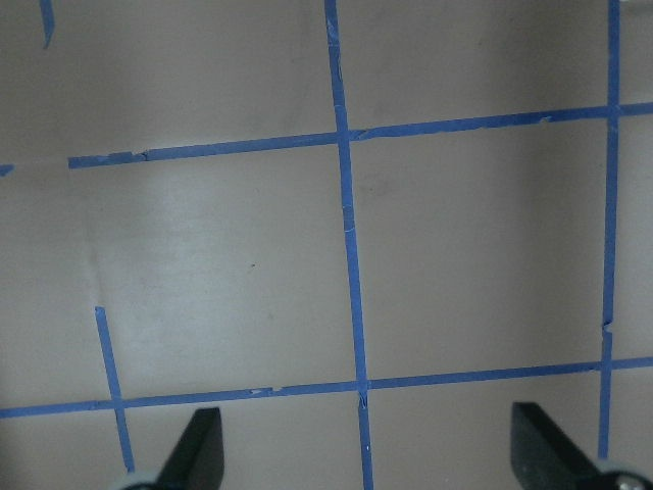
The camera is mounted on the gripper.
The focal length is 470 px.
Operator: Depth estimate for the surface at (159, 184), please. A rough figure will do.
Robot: Approximately 43 cm.
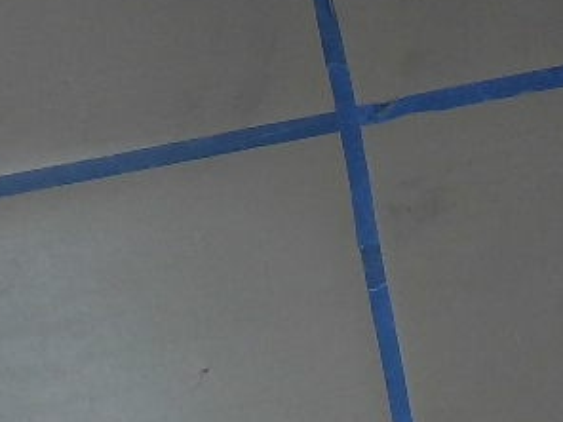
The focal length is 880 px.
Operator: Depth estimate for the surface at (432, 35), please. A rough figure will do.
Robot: Approximately 43 cm.
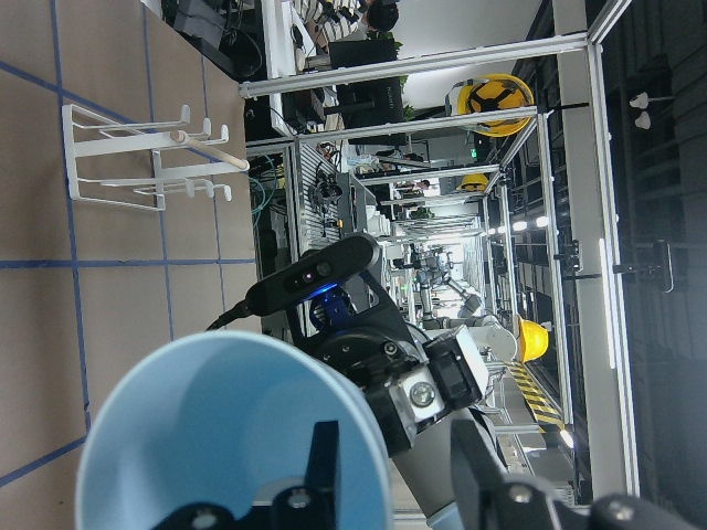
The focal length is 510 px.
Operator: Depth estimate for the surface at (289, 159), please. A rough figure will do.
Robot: Approximately 202 cm.
